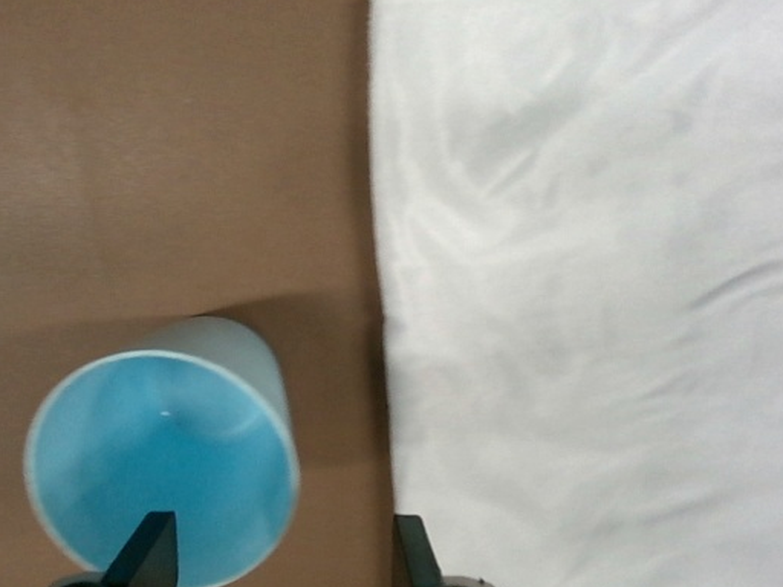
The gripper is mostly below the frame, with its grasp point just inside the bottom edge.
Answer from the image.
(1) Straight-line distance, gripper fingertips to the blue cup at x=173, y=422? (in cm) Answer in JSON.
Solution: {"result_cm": 10.2}
